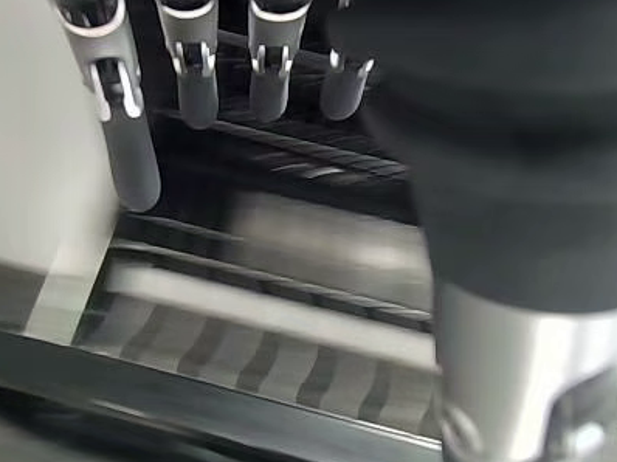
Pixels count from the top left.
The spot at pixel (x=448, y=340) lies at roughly 72 millimetres from the camera.
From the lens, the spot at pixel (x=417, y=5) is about 51 millimetres away.
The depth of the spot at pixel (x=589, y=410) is 69 millimetres.
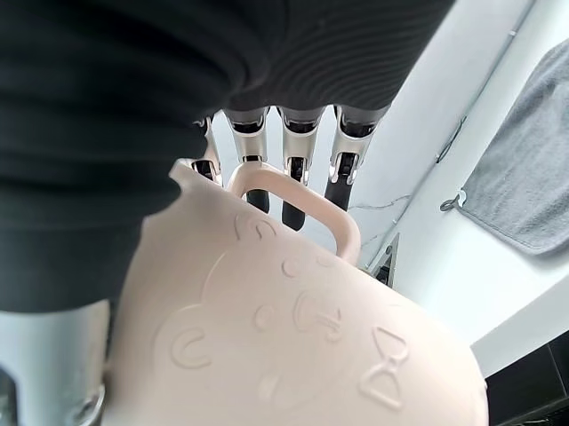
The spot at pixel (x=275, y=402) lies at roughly 68 millimetres from the camera.
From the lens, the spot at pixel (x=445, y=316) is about 314 millimetres away.
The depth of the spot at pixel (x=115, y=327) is 69 millimetres.
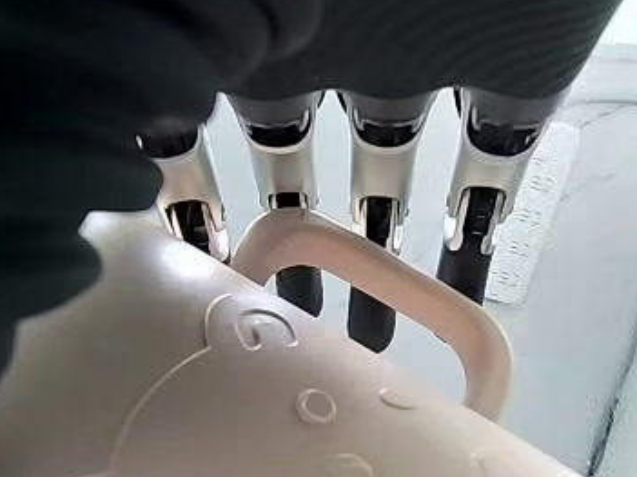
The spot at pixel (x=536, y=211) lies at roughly 656 millimetres from the camera.
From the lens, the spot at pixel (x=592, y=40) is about 84 millimetres away.
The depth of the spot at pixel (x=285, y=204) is 142 millimetres.
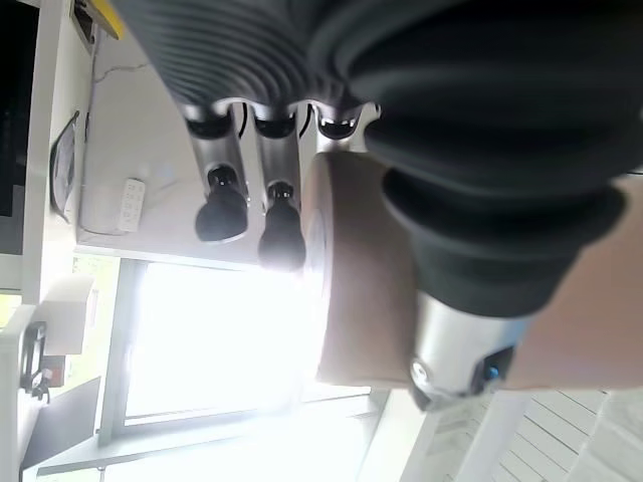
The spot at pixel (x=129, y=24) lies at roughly 67 millimetres from the camera.
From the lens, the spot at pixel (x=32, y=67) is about 620 millimetres away.
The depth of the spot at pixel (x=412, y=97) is 52 millimetres.
